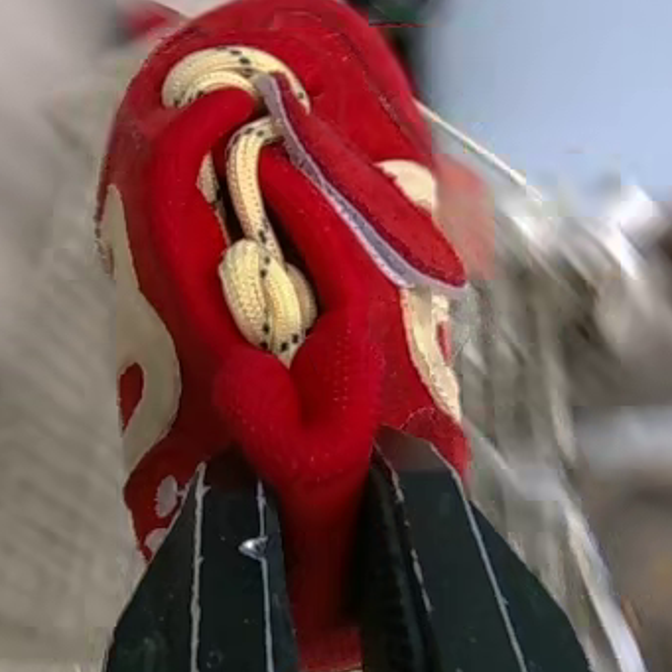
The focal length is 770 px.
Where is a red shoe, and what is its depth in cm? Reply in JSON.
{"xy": [284, 267], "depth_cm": 10.1}
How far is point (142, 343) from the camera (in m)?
0.105
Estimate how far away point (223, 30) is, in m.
0.131
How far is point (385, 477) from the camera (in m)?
0.079
